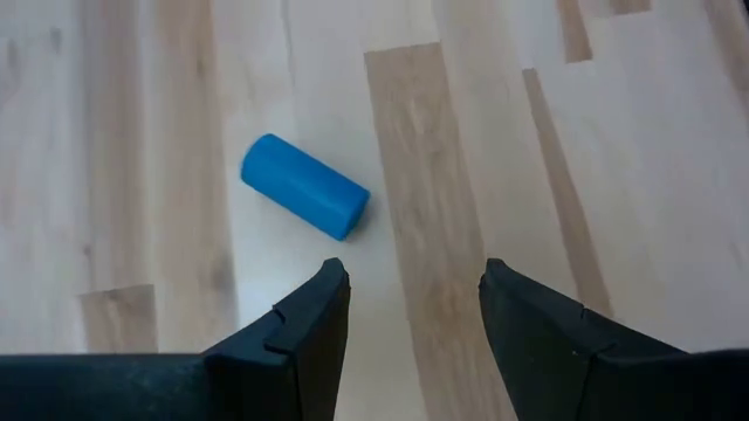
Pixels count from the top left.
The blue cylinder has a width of 2.8 cm.
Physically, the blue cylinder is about 6.3 cm in length.
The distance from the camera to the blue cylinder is 18.1 cm.
